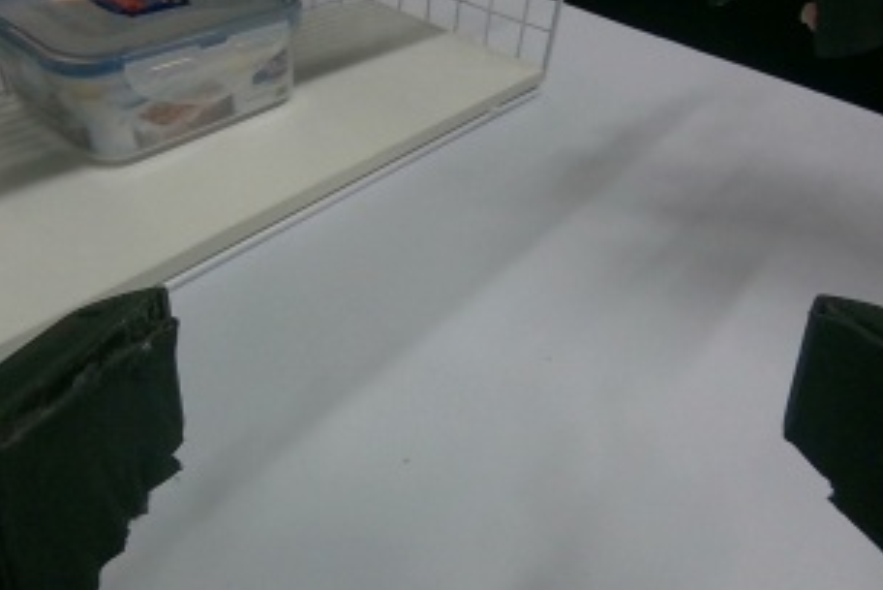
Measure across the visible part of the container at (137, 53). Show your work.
Real size ≈ 12.7 cm
Opposite edges: (8, 83), (294, 35)
Apparent size = √((294 − 8)² + (83 − 35)²) = 290 px
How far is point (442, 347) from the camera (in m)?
0.238
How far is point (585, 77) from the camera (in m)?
0.437
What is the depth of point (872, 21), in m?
0.190
